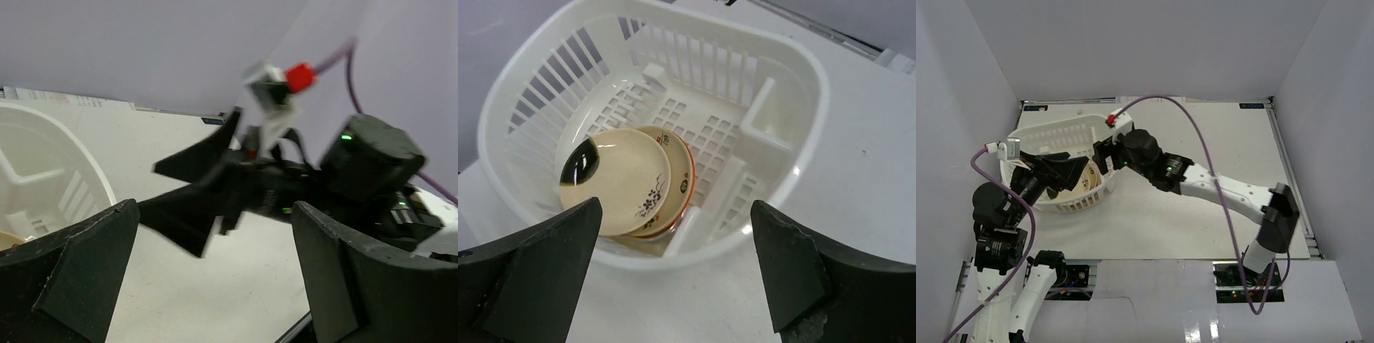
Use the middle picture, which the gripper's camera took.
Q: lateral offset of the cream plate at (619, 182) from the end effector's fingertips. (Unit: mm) left: 87 mm
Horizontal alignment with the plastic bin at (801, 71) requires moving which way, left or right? right
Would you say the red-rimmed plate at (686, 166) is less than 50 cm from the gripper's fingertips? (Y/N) Y
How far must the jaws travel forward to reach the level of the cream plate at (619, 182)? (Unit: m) ~0.151 m
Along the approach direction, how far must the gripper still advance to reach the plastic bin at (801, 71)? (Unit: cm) ~22.2 cm
